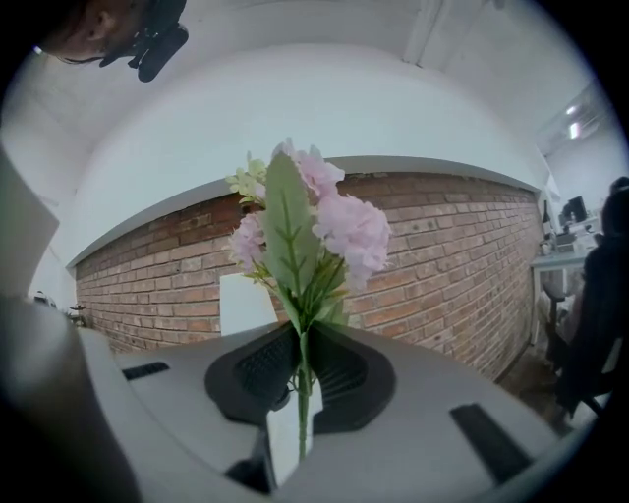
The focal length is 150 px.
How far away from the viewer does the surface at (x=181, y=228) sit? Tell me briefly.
Measured from the camera, the surface at (x=181, y=228) is 51.3 cm away.
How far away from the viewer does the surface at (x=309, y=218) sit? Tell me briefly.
Measured from the camera, the surface at (x=309, y=218) is 8.2 cm away.
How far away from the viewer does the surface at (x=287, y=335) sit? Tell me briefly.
Measured from the camera, the surface at (x=287, y=335) is 8.7 cm away.
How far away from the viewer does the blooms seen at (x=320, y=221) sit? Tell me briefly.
Measured from the camera, the blooms seen at (x=320, y=221) is 8.2 cm away.
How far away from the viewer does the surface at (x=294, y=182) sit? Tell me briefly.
Measured from the camera, the surface at (x=294, y=182) is 7.7 cm away.
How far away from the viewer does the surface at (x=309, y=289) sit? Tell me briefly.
Measured from the camera, the surface at (x=309, y=289) is 9.6 cm away.
